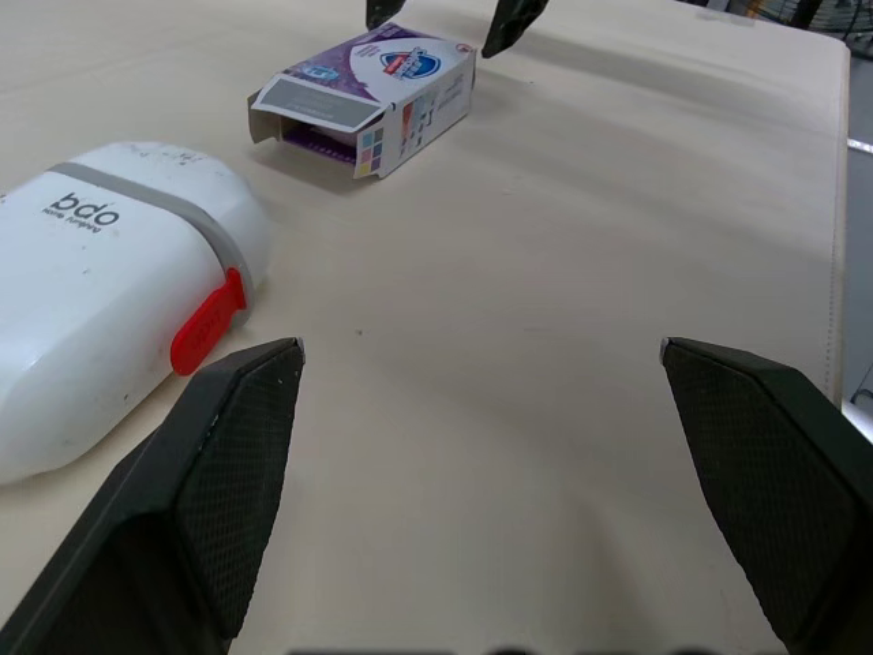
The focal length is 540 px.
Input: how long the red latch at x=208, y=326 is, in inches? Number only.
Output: 1.2
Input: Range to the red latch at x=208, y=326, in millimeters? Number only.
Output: 144
